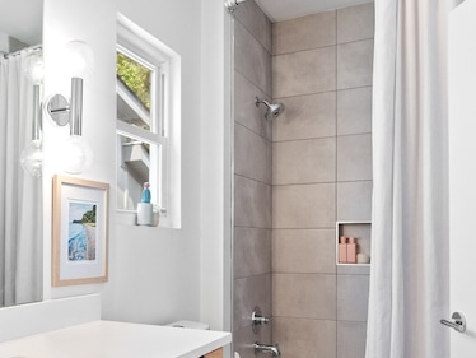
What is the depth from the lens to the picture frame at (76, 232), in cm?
186.1
